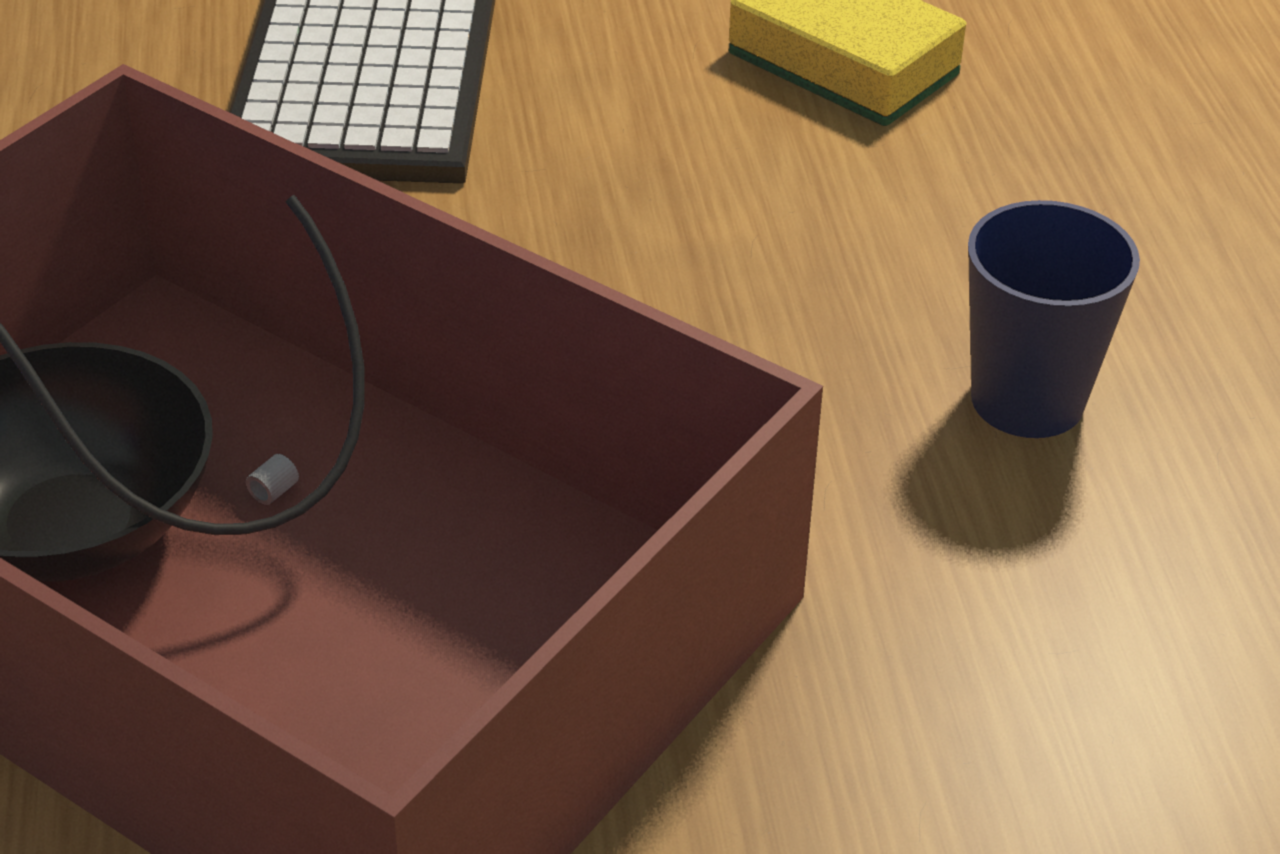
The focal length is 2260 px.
the cup located at (1039, 338) camera range: 99 cm
camera-to-sponge located at (852, 49) distance: 122 cm
closer one (pixel (1071, 134), the cap located at (272, 479)): the cap located at (272, 479)
pixel (1148, 27) distance from viewpoint: 130 cm
far object pixel (152, 705) vs pixel (84, 125): pixel (84, 125)
